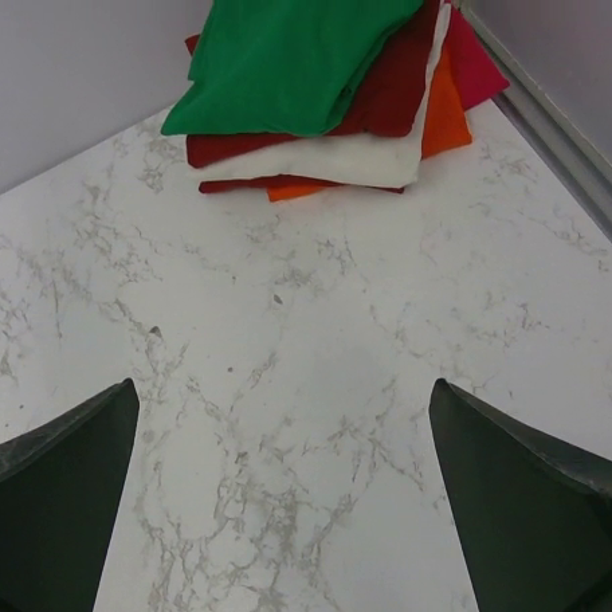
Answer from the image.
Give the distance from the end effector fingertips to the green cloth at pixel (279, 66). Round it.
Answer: My estimate: 37 cm.
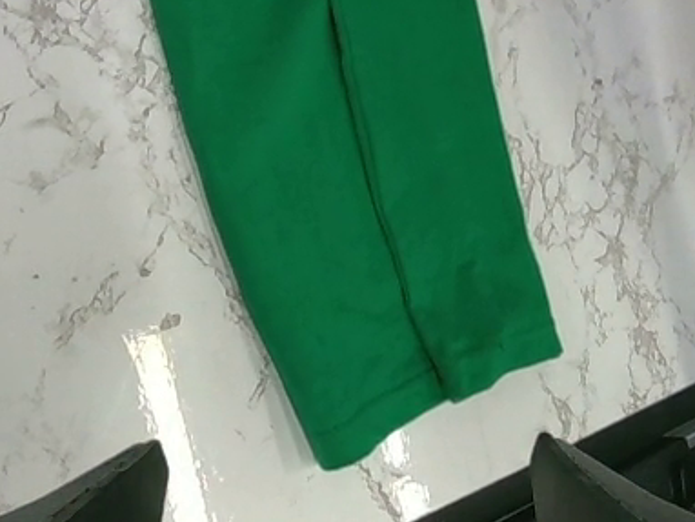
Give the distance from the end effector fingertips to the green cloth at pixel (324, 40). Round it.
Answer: My estimate: 27 cm.
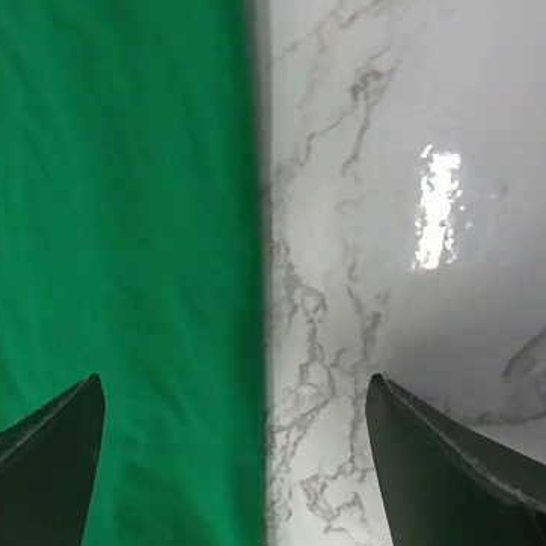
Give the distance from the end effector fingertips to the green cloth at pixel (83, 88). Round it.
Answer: My estimate: 11 cm.
